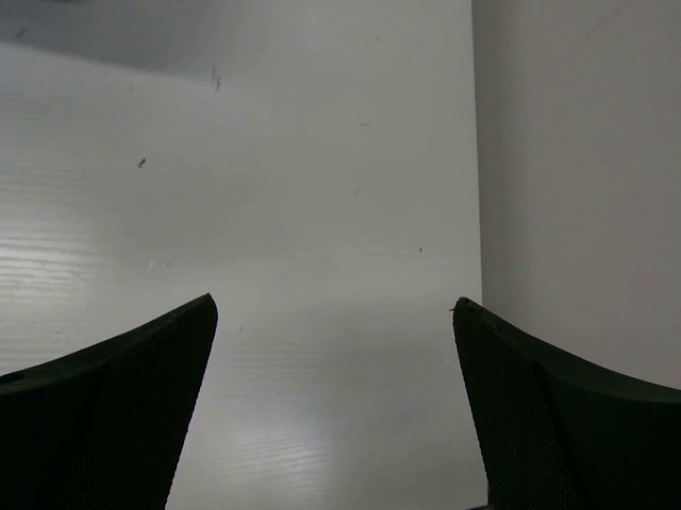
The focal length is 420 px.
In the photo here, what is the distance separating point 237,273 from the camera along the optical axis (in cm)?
29.1

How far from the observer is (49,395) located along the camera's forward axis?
0.067 meters

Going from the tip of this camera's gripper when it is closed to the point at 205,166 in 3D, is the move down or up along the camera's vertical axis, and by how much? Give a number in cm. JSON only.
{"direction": "up", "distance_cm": 7.9}

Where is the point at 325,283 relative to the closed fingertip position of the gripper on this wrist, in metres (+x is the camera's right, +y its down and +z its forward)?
(-0.013, 0.004, 0.166)

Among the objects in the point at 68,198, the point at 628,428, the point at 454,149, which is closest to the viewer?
the point at 628,428

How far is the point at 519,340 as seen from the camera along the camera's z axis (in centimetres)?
10.1

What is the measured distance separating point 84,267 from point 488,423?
0.825 ft

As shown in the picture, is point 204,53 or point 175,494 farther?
point 204,53

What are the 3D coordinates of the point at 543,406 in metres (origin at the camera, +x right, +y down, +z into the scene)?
(0.037, 0.030, 0.080)

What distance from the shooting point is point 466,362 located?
0.430 feet

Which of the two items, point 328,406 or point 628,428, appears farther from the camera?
point 328,406

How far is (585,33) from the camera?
1.047ft

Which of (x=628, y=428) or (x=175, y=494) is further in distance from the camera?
(x=175, y=494)

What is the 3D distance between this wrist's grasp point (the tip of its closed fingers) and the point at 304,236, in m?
0.168

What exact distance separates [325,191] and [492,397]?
0.777 ft

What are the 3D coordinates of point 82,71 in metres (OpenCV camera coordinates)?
(-0.173, -0.116, 0.266)

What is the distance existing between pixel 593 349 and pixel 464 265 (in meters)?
0.116

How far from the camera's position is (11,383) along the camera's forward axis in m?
0.072

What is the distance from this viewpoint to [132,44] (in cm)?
27.9

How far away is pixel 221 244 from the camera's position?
289 millimetres

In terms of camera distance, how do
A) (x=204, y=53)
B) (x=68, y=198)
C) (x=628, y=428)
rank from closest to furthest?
(x=628, y=428) < (x=68, y=198) < (x=204, y=53)

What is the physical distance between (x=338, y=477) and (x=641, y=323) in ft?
0.770

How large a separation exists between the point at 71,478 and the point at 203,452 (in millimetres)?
223

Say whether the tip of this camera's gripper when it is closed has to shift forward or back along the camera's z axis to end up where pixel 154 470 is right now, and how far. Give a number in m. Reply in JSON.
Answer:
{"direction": "back", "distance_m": 0.046}

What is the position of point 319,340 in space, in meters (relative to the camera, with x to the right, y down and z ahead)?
(-0.022, 0.065, 0.309)

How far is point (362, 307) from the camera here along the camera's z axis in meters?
0.324

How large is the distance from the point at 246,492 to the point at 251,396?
0.063 metres
